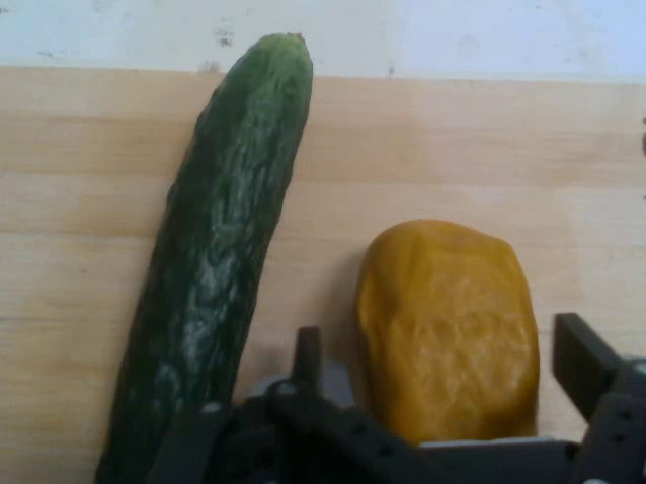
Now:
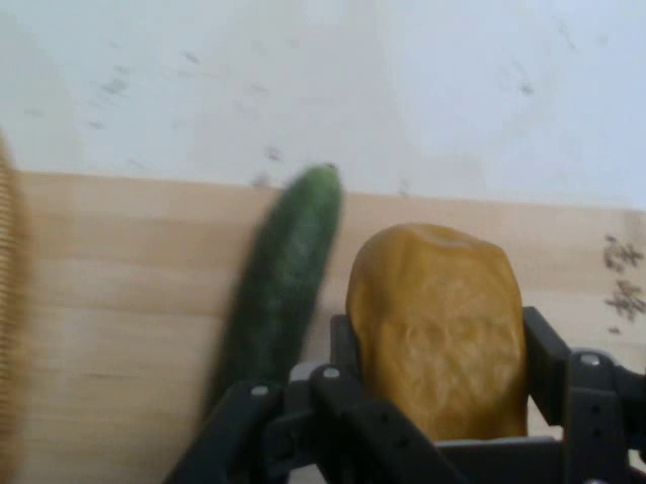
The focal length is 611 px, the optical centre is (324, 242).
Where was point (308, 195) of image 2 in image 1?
[267, 69]
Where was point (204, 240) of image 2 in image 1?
[133, 141]
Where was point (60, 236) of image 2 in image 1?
out of view
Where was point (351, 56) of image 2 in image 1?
out of view
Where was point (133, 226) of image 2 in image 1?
[38, 126]
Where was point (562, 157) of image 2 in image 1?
[584, 27]
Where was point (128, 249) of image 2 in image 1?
[33, 156]
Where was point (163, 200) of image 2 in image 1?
[77, 92]
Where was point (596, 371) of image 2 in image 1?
on the gripper
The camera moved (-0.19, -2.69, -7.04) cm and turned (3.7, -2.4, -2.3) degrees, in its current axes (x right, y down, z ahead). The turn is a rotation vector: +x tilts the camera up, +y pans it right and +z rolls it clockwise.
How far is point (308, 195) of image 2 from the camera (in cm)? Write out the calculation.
In image 1: (267, 69)
Lens distortion: small
With the camera's turn undone = (267, 69) rotated by (-3.7, 2.4, 2.3) degrees = (300, 110)
Shift in y = 110 − 195 = -85 px
Pixels from centre = 110 − 242 = -132 px
Depth = (focal length × move down − pixels from centre × move ahead) / shift = (611 × (-2.69) − (-132) × (-7.04)) / (-85) = (-1643.59 − 929.28) / (-85) = -2572.87 / (-85) = 30.3 cm
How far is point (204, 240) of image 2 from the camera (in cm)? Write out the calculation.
In image 1: (133, 141)
Lens distortion: small
With the camera's turn undone = (133, 141) rotated by (-3.7, 2.4, 2.3) degrees = (166, 175)
Shift in y = 175 − 240 = -65 px
Pixels from centre = 175 − 242 = -67 px
Depth = (focal length × move down − pixels from centre × move ahead) / shift = (611 × (-2.69) − (-67) × (-7.04)) / (-65) = (-1643.59 − 471.68) / (-65) = -2115.27 / (-65) = 32.5 cm
